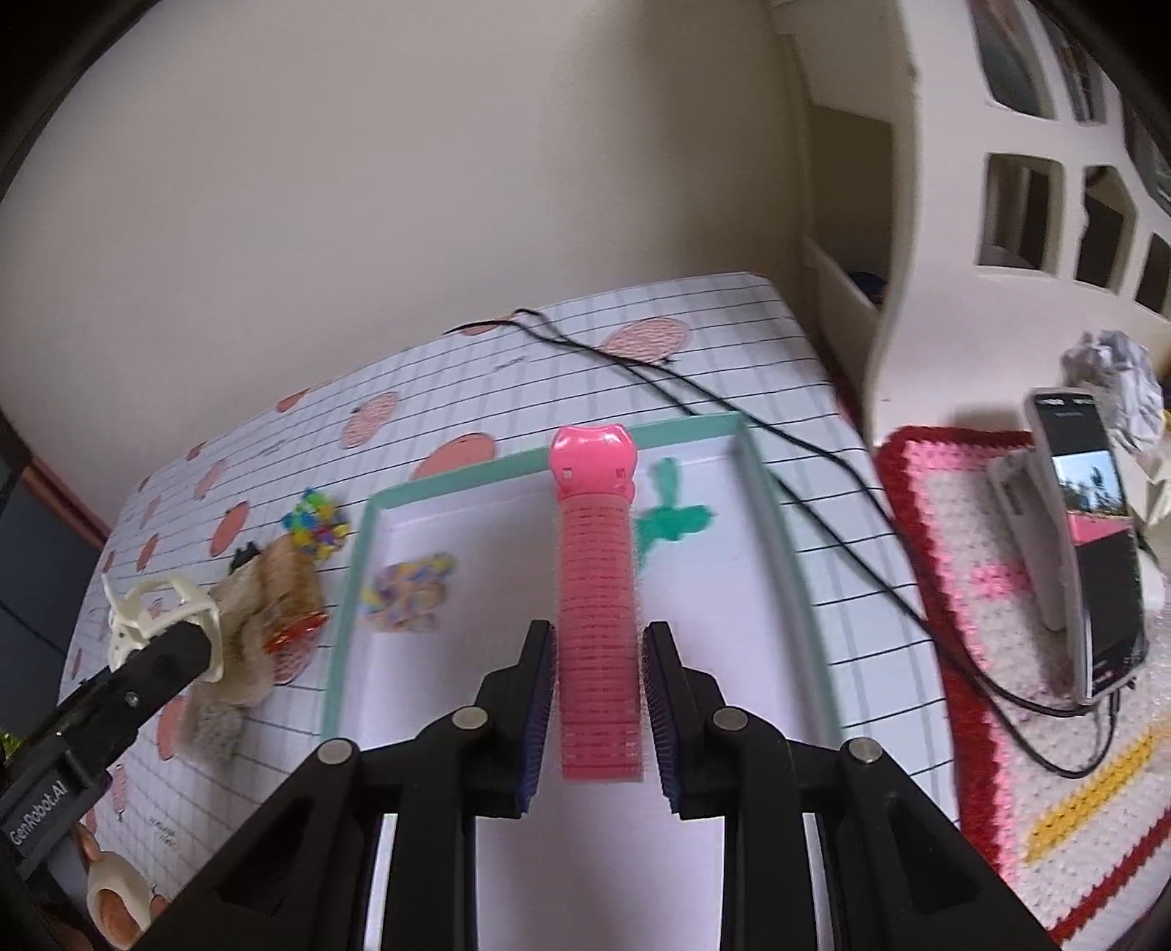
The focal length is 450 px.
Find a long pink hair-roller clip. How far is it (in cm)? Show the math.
Position in the image: (598, 579)
Endpoints: (557, 604), (636, 603)
Size in the image = √((636 − 557)² + (604 − 603)²) = 79 px
Real size ≈ 2.1 cm
Depth = focal length × real size / size in the image = 450 × 2.1 / 79 = 12.0 cm
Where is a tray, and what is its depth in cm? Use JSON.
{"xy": [770, 513], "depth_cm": 19.7}
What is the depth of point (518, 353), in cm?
36.3
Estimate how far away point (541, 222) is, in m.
0.393
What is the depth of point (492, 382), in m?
0.347
